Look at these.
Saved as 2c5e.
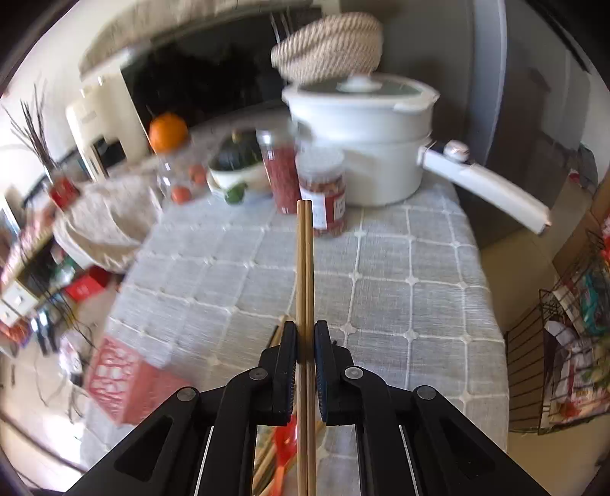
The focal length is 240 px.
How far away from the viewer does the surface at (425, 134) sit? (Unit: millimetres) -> 263
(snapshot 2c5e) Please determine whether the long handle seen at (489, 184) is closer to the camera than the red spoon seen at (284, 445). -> no
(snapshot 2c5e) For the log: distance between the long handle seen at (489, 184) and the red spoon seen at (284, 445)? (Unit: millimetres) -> 378
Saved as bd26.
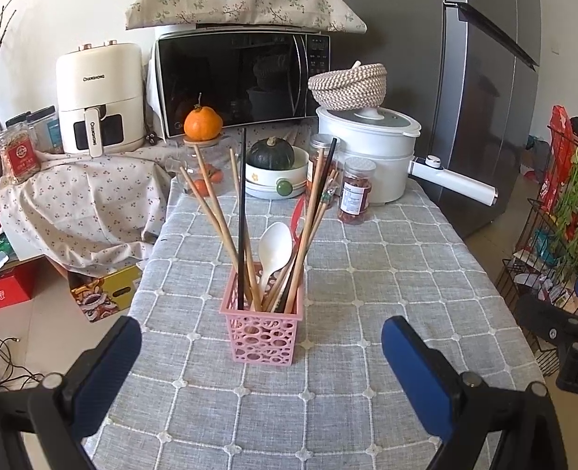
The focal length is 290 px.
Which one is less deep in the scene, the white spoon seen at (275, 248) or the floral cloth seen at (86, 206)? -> white spoon
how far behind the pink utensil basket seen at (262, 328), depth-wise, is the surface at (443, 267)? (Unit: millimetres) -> 187
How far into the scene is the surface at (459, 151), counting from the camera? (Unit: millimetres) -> 647
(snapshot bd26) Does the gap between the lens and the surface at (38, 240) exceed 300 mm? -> yes
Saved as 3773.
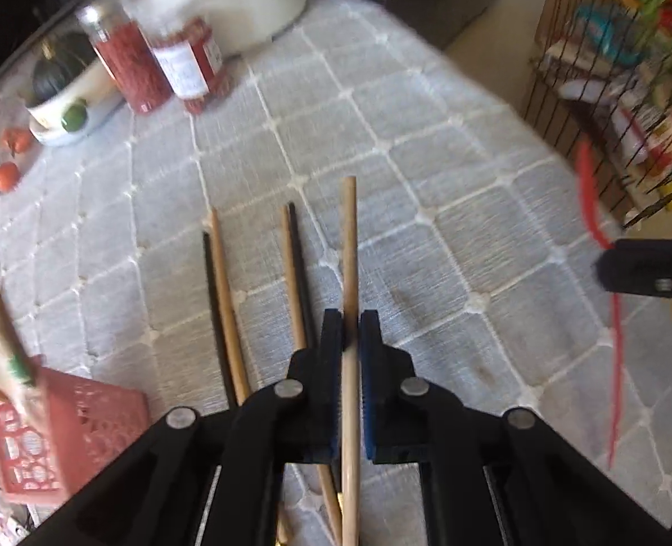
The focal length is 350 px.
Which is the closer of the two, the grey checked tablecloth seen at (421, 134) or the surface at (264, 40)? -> grey checked tablecloth seen at (421, 134)
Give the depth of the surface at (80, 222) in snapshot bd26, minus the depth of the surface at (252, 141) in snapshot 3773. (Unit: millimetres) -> 293
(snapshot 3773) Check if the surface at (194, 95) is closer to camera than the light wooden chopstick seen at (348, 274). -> no
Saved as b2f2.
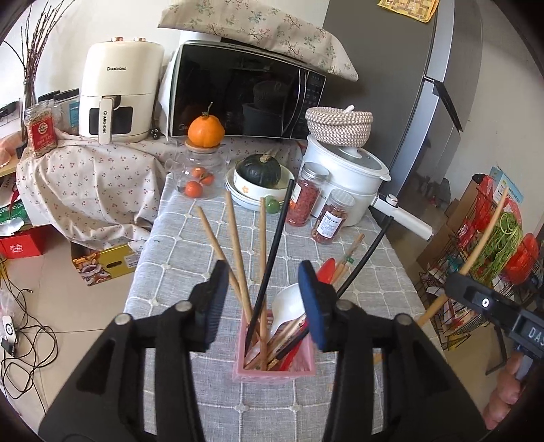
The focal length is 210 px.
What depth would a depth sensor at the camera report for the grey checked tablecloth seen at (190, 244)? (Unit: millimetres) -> 372
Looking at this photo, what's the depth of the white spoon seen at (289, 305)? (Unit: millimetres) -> 194
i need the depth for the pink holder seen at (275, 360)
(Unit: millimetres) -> 195
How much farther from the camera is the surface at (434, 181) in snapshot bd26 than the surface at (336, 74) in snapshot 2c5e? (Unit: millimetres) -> 314
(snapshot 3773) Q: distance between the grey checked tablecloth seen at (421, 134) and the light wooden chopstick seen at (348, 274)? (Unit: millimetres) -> 168
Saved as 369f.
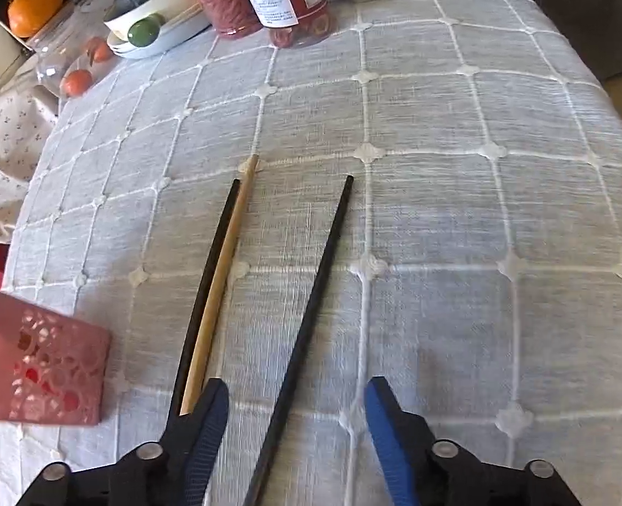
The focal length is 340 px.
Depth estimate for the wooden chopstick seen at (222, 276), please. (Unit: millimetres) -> 177
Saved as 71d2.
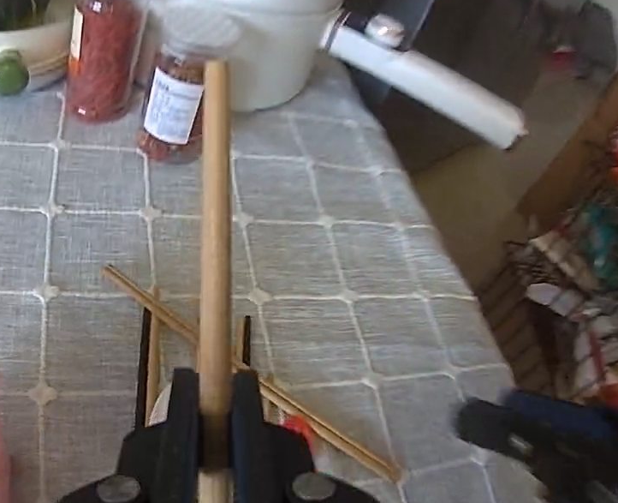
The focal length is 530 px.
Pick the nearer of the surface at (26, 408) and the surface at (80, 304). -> surface at (26, 408)
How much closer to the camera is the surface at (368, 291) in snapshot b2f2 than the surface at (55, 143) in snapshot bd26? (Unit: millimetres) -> 174
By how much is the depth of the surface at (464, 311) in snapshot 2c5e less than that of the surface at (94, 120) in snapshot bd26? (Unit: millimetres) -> 249
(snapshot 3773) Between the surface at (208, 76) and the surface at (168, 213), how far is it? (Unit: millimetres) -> 131
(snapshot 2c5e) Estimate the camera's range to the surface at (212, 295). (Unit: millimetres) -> 301
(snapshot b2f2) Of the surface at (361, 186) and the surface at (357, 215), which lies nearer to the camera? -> surface at (361, 186)
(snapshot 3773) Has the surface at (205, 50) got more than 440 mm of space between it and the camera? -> no
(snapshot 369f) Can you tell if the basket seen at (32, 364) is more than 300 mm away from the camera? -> no
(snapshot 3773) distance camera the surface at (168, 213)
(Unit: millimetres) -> 259
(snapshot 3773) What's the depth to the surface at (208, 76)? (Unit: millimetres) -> 262
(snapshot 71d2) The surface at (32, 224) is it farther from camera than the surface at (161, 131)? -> no
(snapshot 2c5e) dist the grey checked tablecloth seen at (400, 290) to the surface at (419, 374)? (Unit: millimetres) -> 103
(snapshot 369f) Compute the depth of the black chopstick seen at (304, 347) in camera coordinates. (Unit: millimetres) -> 152
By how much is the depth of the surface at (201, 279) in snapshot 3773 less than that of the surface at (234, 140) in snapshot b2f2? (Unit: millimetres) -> 333
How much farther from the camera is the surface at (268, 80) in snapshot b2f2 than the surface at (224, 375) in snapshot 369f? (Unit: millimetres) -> 325
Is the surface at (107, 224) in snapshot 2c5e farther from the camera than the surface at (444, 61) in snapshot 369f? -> yes
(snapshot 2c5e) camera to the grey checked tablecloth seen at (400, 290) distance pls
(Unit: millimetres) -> 266
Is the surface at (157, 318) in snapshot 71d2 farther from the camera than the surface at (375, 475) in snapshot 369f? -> yes
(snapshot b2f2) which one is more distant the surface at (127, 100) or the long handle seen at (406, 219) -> long handle seen at (406, 219)
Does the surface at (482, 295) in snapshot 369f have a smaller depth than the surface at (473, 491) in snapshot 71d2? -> yes
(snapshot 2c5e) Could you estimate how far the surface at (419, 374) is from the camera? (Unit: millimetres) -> 206
